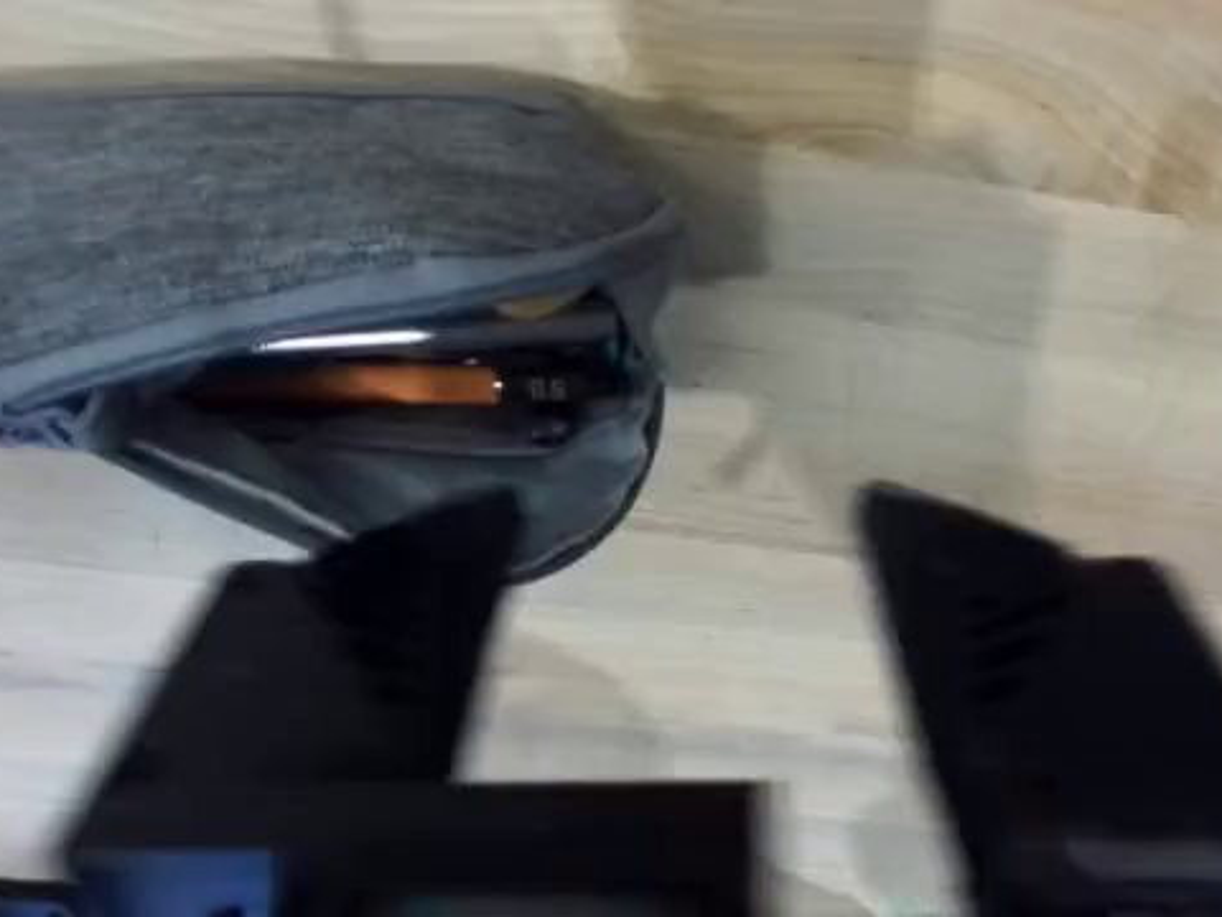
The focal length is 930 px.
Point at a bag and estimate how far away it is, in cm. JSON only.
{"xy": [118, 238], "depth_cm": 17.8}
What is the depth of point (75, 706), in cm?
36.0
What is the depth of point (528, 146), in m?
0.20
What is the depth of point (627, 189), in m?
0.20
